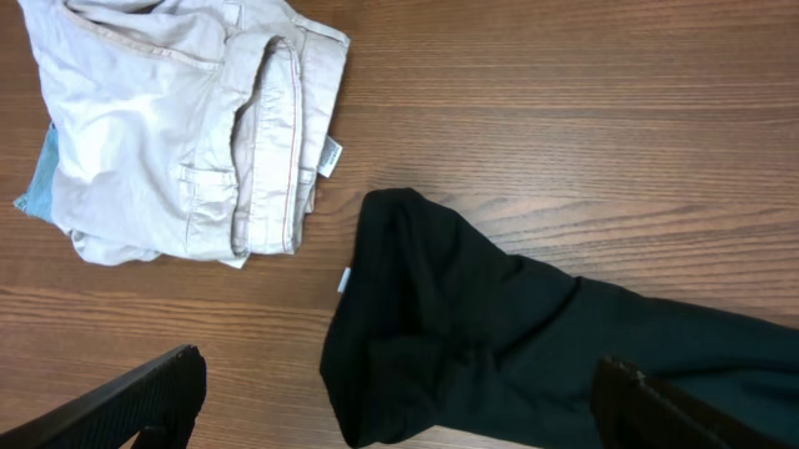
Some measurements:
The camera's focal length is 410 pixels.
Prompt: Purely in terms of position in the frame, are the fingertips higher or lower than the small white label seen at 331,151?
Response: lower

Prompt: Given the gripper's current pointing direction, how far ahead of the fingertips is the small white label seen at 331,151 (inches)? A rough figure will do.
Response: 13 inches

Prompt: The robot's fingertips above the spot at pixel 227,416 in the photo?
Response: yes

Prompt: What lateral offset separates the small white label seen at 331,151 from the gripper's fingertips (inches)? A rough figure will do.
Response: left by 3 inches

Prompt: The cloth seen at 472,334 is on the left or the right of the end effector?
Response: right

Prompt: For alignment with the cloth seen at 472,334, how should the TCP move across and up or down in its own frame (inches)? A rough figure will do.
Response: right by 3 inches; down by 7 inches

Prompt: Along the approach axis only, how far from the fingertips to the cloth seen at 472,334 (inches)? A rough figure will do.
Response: 9 inches

